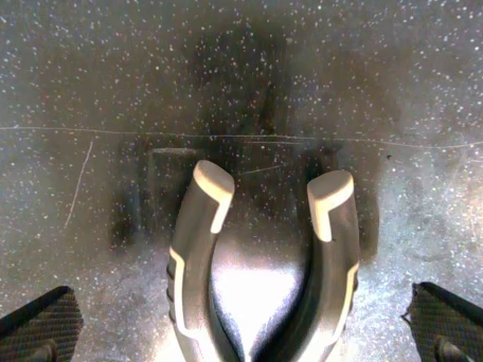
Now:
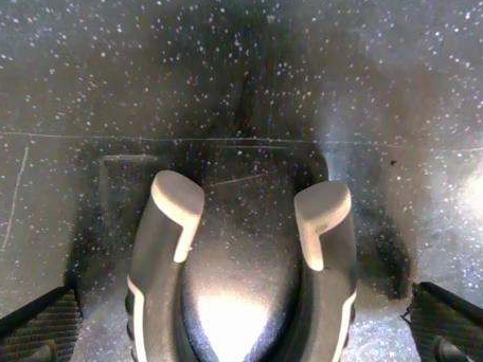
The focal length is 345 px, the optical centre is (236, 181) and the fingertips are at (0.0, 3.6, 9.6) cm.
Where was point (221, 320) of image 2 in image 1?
[244, 292]
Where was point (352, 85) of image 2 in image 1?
[354, 93]
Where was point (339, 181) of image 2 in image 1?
[344, 171]
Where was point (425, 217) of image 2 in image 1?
[416, 204]
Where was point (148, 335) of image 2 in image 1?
[186, 296]
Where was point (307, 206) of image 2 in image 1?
[318, 189]
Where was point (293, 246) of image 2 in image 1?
[305, 227]
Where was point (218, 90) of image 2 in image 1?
[247, 96]
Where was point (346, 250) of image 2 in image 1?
[350, 225]
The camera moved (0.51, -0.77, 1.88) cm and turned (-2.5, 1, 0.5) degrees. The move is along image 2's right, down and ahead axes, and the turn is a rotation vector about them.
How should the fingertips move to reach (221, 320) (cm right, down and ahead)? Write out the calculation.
In image 1: (244, 292)
Lens distortion: small
With the camera's turn undone = (244, 292) rotated by (2.5, -1, -0.5) degrees = (239, 276)
Shift in y = 276 - 320 = -44 px
Pixels from centre = 276 - 181 = 95 px
Depth = (focal length * move down - pixels from centre * move ahead) / shift = (345 * (-0.77) - 95 * 1.88) / (-44) = (-265.65 - 178.6) / (-44) = -444.25 / (-44) = 10.1 cm
Right of the camera = (x - centre x) * depth / focal length = (221 - 236) * 10.1 / 345 = -0.4 cm
Down from the camera = (y - centre y) * depth / focal length = (320 - 181) * 10.1 / 345 = 4.1 cm
Offset = (right, down, depth) - fingertips = (-0.4, 4.1, 10.1) - (0.0, 3.6, 9.6) = (-0.4, 0.5, 0.5) cm
Would the fingertips close on that exact spot? yes
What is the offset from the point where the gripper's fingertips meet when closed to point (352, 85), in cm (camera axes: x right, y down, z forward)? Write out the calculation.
In image 1: (354, 93)
Lens distortion: small
With the camera's turn undone = (354, 93) rotated by (2.5, -1, -0.5) degrees = (348, 76)
Shift in y = 76 - 85 = -9 px, too small to triangulate
Depth by eye: about 7.9 cm
Right of the camera = (x - centre x) * depth / focal length = (352 - 236) * 7.9 / 345 = 2.7 cm
Down from the camera = (y - centre y) * depth / focal length = (85 - 181) * 7.9 / 345 = -2.2 cm
Offset = (right, down, depth) - fingertips = (2.7, -2.2, 7.9) - (0.0, 3.6, 9.6) = (2.7, -5.8, -1.7) cm
Would the fingertips close on that exact spot? no
